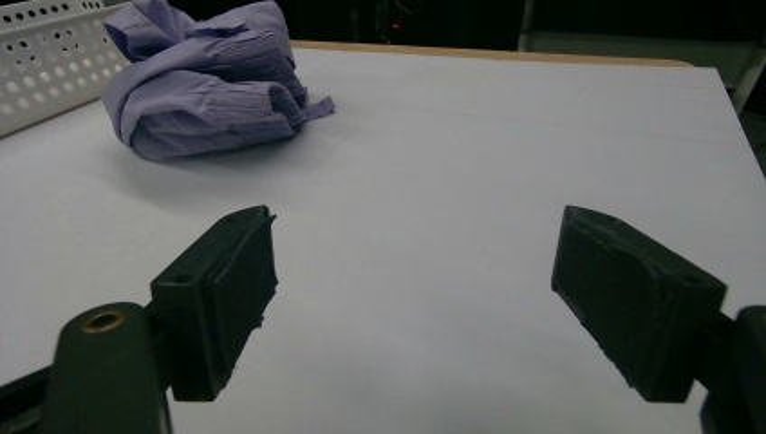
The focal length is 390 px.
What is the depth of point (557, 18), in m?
1.495
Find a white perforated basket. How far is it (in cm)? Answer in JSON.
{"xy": [62, 58], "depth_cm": 39.2}
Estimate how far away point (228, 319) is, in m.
0.072
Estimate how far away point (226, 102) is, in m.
0.261
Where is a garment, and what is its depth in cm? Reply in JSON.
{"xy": [208, 94], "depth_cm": 26.0}
